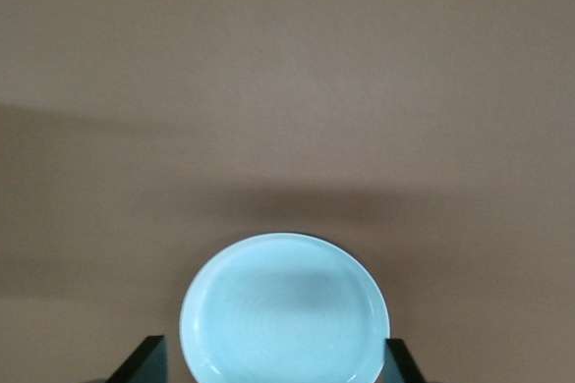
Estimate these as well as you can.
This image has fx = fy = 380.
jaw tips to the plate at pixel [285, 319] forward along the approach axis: 6.8 in
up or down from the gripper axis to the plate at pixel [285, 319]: down
